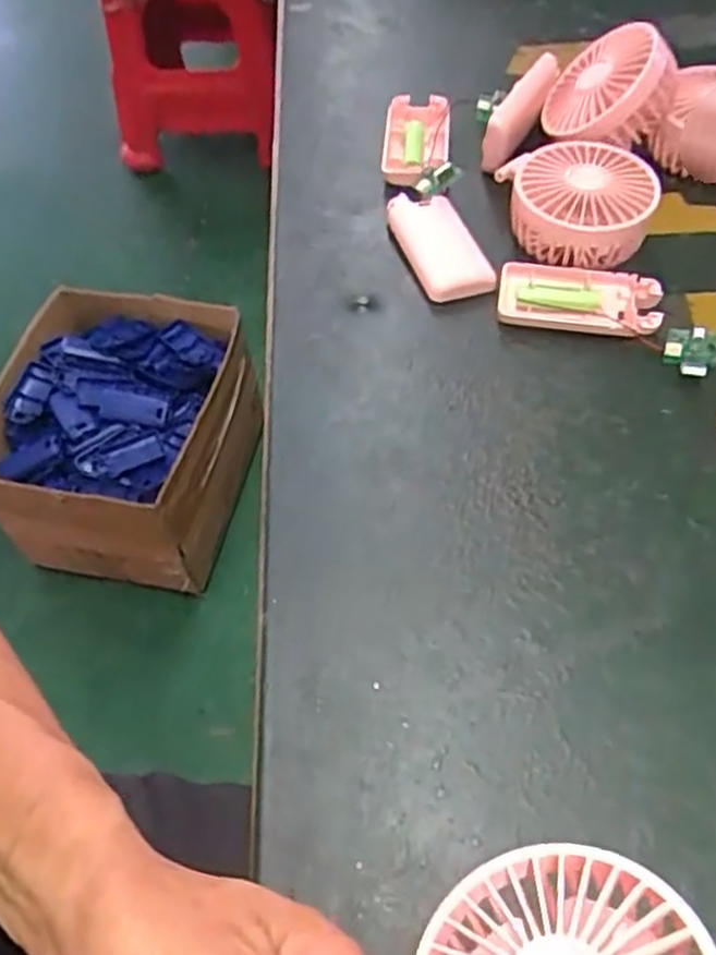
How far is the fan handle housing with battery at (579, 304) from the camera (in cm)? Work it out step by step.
Edges: (497, 297), (664, 314)
Real span: about 10.1 cm
Span in pixels = sqrt((664 - 497)^2 + (314 - 297)^2) = 168 px
Focal length: about 810 px
Depth = focal length * real span / span in pixels = 810 * 10.1 / 168 = 48.7 cm
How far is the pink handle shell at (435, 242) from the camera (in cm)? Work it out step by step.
Edges: (405, 194), (465, 299)
Real span: about 7.6 cm
Span in pixels = sqrt((465 - 405)^2 + (299 - 194)^2) = 121 px
Depth = focal length * real span / span in pixels = 810 * 7.6 / 121 = 50.9 cm
